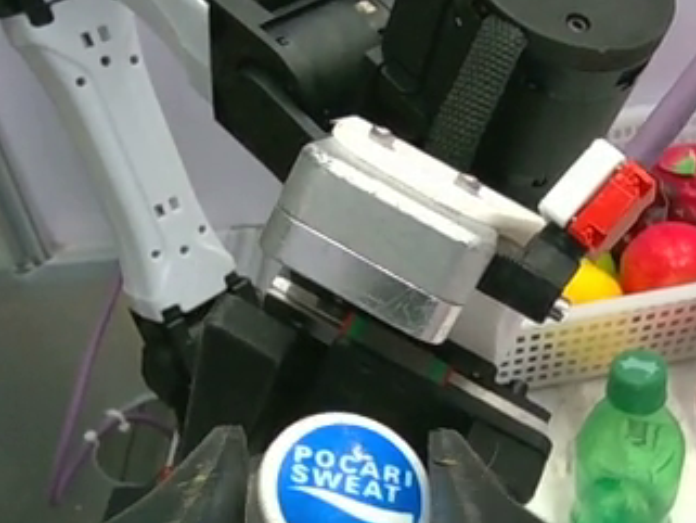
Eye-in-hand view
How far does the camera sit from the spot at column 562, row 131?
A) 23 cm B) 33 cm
A
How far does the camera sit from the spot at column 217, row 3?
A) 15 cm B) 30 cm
B
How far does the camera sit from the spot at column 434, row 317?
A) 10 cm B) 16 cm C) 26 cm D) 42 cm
B
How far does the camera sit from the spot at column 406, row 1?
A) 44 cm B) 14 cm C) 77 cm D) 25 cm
D
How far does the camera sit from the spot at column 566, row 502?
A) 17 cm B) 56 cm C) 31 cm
B
